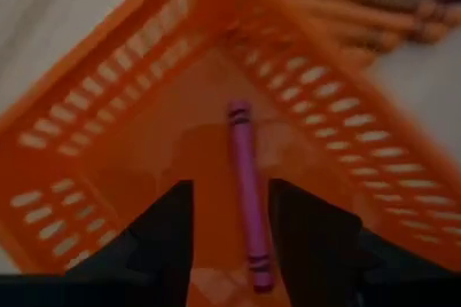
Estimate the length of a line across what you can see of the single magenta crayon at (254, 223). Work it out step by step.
Real span ≈ 8.3 cm
Edge pixels: (237, 100), (265, 292)
Span in the image = √((265 - 237)² + (292 - 100)²) = 194 px
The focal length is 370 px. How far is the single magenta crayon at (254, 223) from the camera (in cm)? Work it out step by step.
Depth = focal length · real span / span in the image = 370 · 8.3 / 194 = 15.8 cm
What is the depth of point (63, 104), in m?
0.127
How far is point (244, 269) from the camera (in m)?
0.161
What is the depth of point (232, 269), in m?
0.161
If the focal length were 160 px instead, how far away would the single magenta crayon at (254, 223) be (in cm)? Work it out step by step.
Depth = focal length · real span / span in the image = 160 · 8.3 / 194 = 6.8 cm
